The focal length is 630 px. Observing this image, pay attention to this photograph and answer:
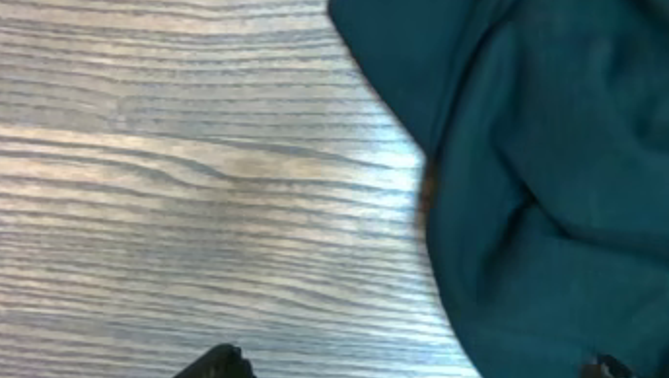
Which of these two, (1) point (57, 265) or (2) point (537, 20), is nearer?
(2) point (537, 20)

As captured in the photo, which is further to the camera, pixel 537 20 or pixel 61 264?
pixel 61 264

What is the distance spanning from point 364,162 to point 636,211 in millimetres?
109

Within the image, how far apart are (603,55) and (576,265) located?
0.083m

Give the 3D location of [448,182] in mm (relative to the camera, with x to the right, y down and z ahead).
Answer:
(44, -3, 240)

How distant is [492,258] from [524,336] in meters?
0.033

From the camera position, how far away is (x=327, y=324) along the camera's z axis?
0.251 m

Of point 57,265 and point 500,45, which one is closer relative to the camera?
point 500,45

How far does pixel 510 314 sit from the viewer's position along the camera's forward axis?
0.242 m

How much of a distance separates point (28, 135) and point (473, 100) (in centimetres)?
17.0

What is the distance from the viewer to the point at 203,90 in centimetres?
24.8

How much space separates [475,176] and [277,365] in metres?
0.106

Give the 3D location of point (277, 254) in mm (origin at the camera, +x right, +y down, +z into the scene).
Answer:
(-21, 25, 251)

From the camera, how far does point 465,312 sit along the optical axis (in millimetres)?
243

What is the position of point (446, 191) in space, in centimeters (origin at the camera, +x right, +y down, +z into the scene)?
(4.4, 0.1, 24.0)

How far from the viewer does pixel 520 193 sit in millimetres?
241

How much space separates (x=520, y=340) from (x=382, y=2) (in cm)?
14.1

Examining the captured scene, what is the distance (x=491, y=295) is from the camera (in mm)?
242

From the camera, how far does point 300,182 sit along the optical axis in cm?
24.8

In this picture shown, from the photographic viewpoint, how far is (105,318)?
0.257 meters

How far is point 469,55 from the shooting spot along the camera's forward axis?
239 millimetres
